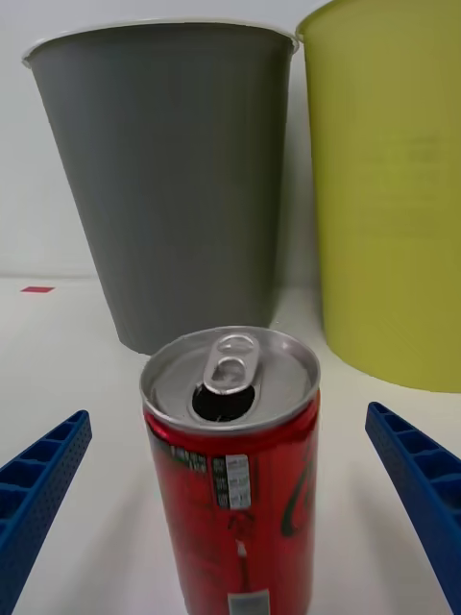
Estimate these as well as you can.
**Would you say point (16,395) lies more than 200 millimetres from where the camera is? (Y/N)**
Y.

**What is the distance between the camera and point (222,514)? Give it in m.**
The camera is 0.098 metres from point (222,514).

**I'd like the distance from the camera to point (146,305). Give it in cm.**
Point (146,305) sits about 30.2 centimetres away.

